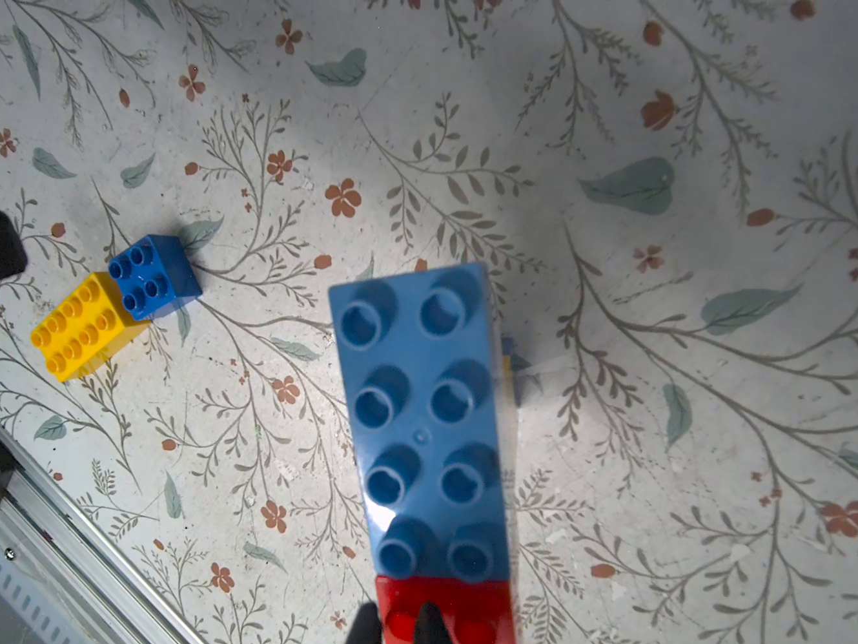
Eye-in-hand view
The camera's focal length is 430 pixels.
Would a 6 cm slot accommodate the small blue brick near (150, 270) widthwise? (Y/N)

Y

